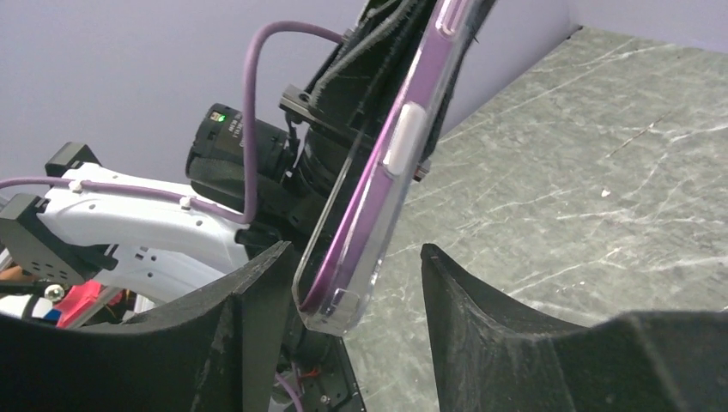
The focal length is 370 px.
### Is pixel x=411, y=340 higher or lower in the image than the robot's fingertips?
lower

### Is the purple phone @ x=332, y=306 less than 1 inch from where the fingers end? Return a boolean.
false

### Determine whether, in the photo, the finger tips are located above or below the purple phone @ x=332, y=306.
above

